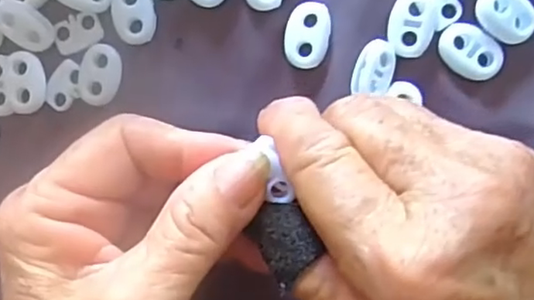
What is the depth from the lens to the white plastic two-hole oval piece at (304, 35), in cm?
21.3
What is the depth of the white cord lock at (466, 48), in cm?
20.9
